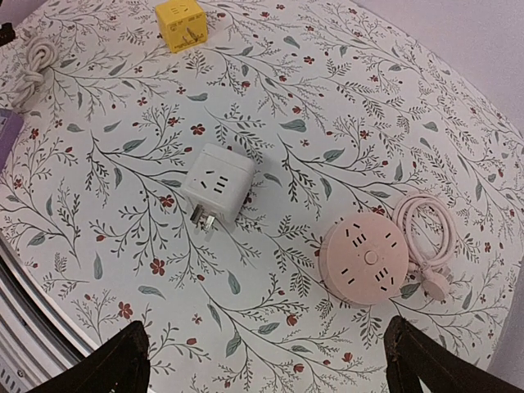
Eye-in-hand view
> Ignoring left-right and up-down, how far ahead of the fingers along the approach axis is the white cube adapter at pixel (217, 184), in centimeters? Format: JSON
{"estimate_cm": 17.2}
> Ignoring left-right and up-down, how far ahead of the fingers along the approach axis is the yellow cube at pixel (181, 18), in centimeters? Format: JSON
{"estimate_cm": 32.4}
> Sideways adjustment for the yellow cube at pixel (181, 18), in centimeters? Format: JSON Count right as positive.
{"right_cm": -11.0}
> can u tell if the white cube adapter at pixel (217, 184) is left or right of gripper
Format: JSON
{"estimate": "left"}
